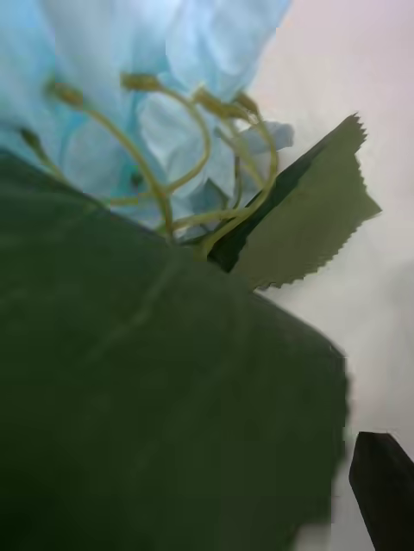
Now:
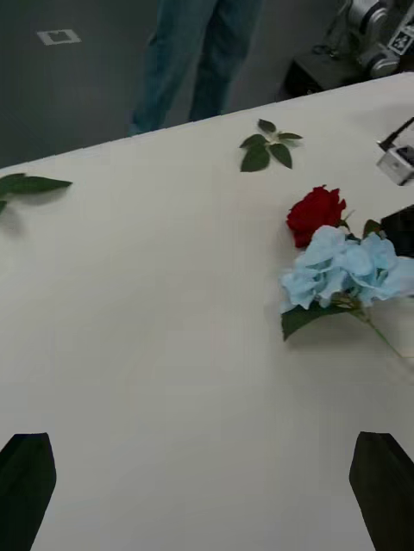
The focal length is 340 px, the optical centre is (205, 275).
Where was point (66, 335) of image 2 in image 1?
out of view
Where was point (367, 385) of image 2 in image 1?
out of view
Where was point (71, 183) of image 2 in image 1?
out of view
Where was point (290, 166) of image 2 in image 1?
out of view
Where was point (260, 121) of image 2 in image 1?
out of view
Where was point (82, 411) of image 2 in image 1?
out of view
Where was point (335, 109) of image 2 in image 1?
out of view
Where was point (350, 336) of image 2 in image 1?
out of view
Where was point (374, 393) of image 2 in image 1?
out of view
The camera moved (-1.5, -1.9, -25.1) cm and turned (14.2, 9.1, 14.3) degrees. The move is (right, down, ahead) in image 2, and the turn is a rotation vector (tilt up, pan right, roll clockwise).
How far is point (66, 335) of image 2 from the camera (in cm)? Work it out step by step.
Same point in image 1: out of view, so can't triangulate
Depth ≈ 35.9 cm
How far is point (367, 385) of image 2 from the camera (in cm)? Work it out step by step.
Same point in image 1: out of view, so can't triangulate
Depth ≈ 40.0 cm
